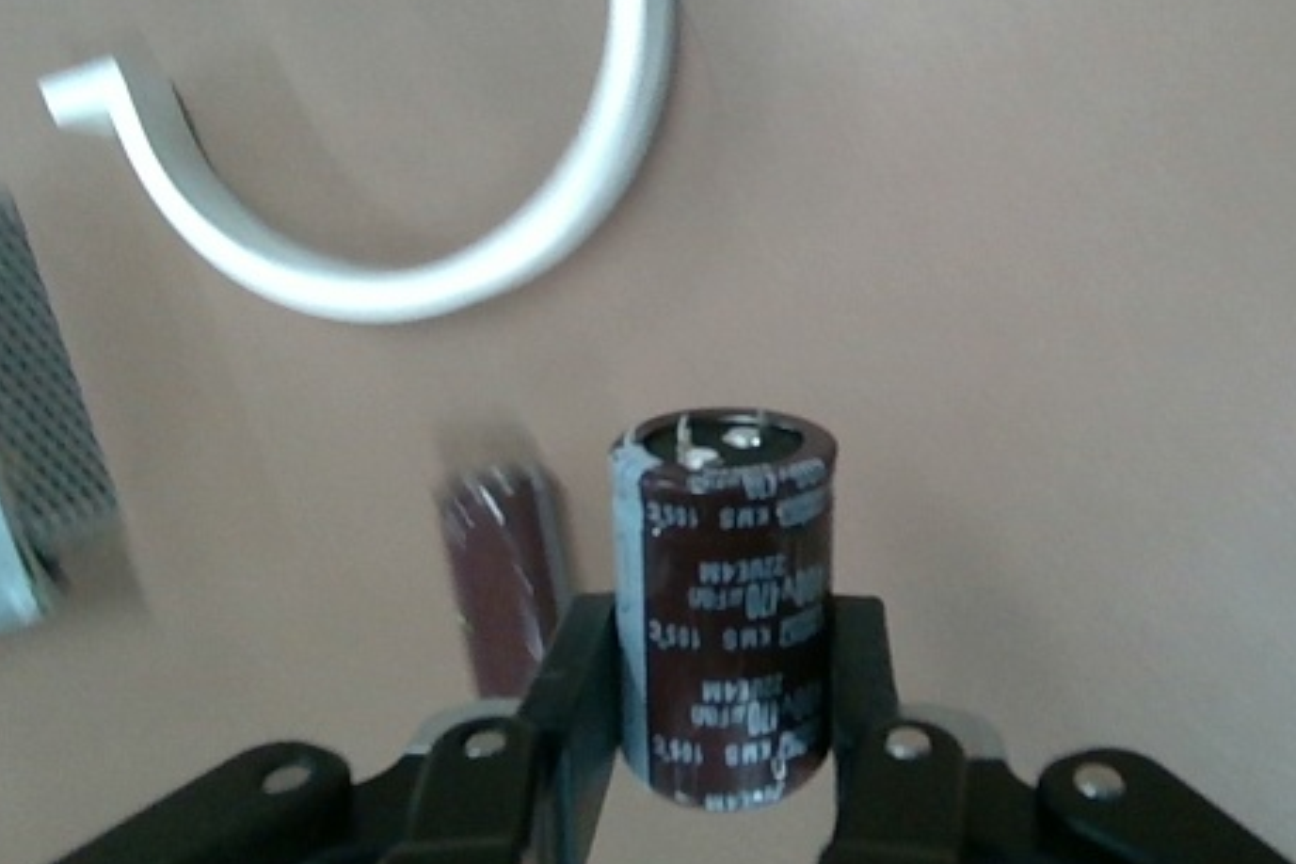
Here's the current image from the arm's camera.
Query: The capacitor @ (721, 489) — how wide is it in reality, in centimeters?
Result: ~2.8 cm.
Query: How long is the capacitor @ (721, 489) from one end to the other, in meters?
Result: ~0.054 m.
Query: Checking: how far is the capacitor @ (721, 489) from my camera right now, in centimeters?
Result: ~13.9 cm.
